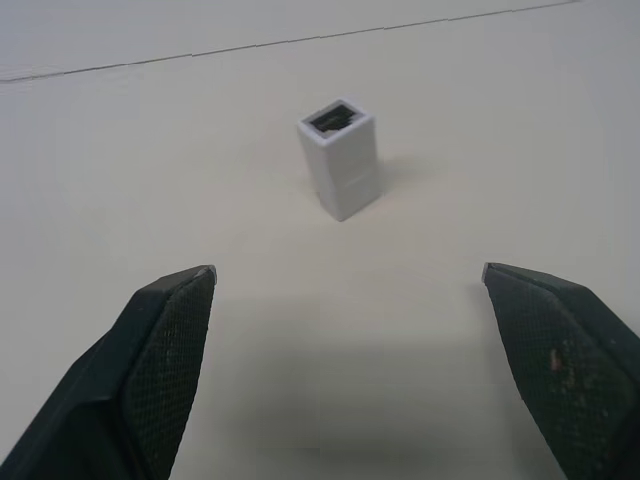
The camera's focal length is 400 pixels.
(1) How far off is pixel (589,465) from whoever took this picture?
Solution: 62 millimeters
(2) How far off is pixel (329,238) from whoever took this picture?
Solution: 137 millimeters
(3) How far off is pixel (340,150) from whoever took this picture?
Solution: 118 millimeters
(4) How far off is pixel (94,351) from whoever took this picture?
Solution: 62 millimeters
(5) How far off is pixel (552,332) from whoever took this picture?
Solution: 71 millimeters
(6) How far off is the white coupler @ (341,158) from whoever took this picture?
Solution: 120 millimeters
